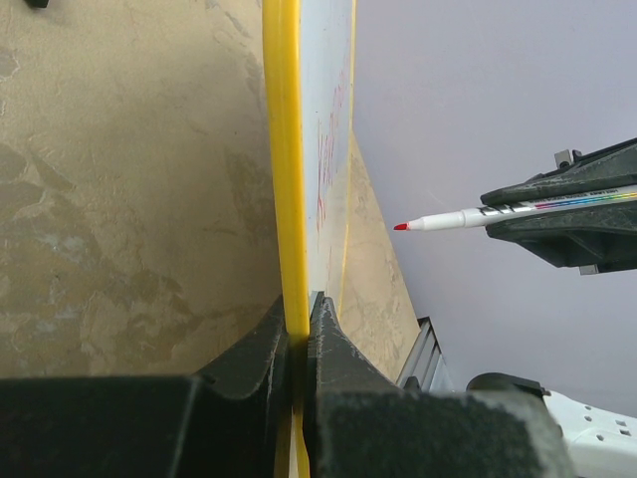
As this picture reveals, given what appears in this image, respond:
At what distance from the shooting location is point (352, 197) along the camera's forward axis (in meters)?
0.559

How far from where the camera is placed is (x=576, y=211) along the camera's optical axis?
0.623 ft

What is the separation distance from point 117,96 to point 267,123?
17.6 centimetres

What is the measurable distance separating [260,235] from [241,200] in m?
0.033

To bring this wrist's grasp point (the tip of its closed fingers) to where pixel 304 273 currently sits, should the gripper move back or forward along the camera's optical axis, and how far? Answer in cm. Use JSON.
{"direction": "back", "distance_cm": 5.0}

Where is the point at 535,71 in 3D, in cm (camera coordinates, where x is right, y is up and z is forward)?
(31.8, 25.7, 57.8)

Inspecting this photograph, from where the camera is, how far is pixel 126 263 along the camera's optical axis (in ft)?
0.674

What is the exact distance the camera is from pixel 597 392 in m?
0.626

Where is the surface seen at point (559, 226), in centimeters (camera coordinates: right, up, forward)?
(11.6, 0.8, 19.0)

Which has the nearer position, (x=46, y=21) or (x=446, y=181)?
(x=46, y=21)

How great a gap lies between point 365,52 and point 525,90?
0.872 ft

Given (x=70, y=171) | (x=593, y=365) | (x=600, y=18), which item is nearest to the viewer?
(x=70, y=171)

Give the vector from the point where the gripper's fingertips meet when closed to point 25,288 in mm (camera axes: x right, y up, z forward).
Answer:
(-117, 5, 12)

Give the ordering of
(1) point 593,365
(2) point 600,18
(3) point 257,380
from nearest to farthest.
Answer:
(3) point 257,380 → (2) point 600,18 → (1) point 593,365

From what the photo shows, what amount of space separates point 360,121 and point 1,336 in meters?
0.625

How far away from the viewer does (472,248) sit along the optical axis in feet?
2.151

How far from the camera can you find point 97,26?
23.5 cm

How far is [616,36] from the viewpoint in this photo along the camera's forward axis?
21.07 inches

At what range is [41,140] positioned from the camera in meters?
0.184

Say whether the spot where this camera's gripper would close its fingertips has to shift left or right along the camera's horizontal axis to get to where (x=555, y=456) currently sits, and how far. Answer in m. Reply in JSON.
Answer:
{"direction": "right", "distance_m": 0.027}

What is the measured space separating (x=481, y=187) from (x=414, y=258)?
0.538ft

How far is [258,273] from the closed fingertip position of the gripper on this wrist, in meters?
0.164

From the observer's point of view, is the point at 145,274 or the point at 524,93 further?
the point at 524,93

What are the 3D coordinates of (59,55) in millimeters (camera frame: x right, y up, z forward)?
(-143, 100, 206)

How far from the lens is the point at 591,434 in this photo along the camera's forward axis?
0.340 m

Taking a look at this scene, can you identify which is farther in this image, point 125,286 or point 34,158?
point 125,286

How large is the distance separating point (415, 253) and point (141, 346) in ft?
1.829
